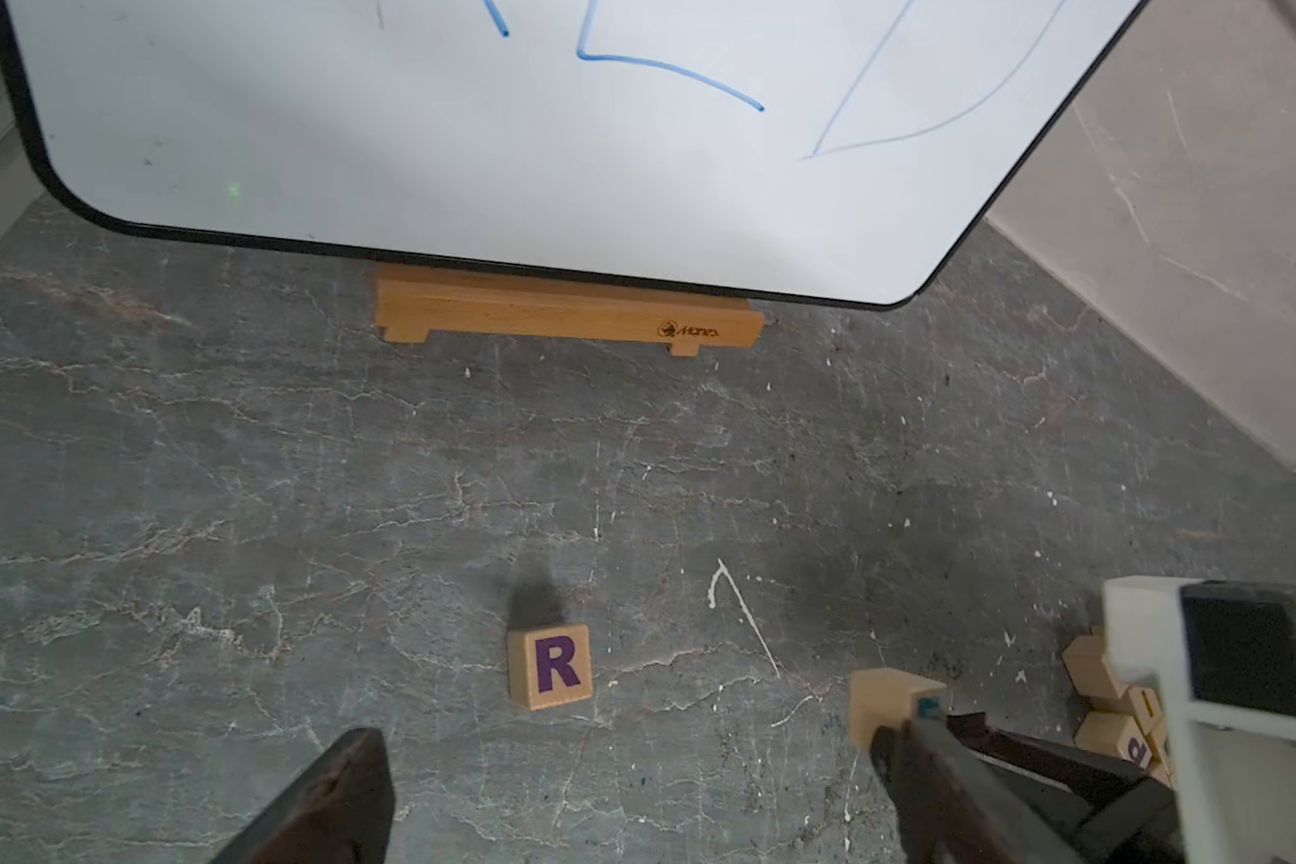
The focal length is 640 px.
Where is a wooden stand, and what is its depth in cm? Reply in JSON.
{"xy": [424, 300], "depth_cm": 25.6}
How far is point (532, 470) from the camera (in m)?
0.322
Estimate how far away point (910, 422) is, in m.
0.458
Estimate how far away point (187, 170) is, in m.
0.216
